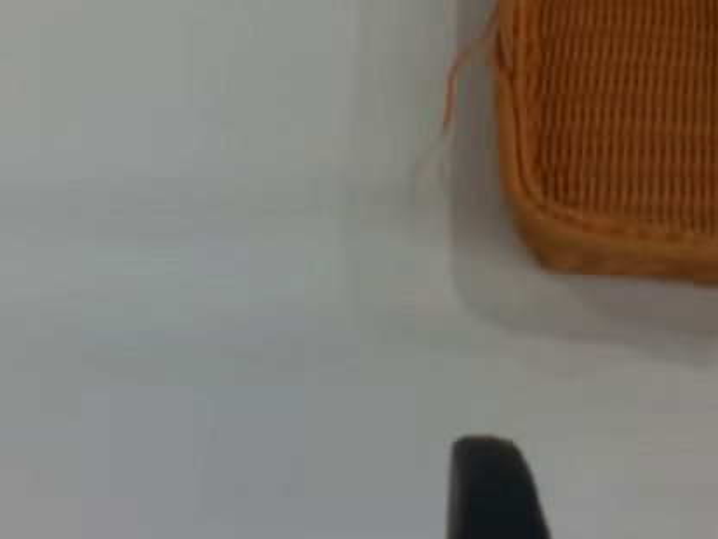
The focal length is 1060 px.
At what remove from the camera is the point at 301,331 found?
526 millimetres

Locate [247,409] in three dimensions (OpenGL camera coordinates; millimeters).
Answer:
(-53, -67, -504)

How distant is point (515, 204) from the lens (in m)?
0.488

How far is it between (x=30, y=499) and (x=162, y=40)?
10.74 inches

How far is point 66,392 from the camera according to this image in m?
0.502

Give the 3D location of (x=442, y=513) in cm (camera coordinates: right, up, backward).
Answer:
(3.8, -11.1, -48.8)

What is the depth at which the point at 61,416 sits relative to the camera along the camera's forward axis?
0.496 metres

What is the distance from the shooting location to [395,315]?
0.533 metres

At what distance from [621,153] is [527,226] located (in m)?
0.119

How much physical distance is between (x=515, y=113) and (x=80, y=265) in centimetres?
22.9

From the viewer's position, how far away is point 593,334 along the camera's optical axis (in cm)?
53.4

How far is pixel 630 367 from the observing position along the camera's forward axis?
1.730ft

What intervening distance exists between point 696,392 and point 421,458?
0.454ft

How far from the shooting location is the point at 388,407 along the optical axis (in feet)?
1.671

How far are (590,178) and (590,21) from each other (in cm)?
11.1

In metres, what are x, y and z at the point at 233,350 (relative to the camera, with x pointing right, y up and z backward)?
(-0.061, -0.040, -0.518)

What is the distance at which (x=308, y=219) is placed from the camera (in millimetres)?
557

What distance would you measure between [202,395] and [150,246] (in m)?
0.088
